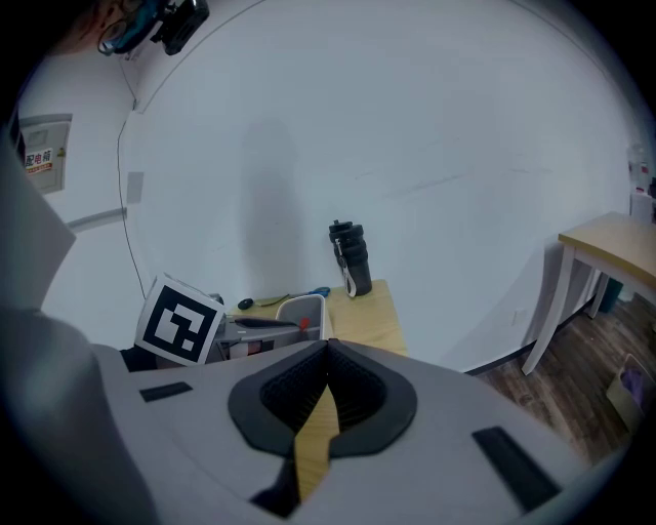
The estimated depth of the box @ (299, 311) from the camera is 0.30m.
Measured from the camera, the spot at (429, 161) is 0.32m away.
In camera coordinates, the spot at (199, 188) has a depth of 0.45m.
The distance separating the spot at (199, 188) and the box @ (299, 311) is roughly 0.60m.
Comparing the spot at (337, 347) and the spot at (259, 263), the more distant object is the spot at (259, 263).
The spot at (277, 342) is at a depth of 0.18m.
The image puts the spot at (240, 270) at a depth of 0.53m.
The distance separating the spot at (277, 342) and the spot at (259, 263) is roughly 0.39m.
